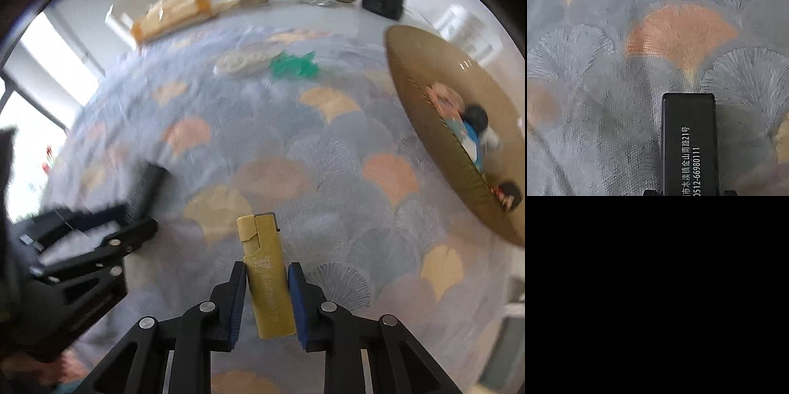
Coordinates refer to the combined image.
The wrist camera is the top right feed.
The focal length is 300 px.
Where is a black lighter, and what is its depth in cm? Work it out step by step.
Position in the image: (689, 167)
Edges: (662, 188), (720, 188)
Apparent size = 720 - 662 = 58 px
Actual size ≈ 2.3 cm
Distance = focal length × actual size / apparent size = 300 × 2.3 / 58 = 11.9 cm
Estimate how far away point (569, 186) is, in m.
0.13
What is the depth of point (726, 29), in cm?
15.5
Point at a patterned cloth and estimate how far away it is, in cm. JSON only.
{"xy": [574, 49], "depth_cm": 15.0}
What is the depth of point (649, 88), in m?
0.14
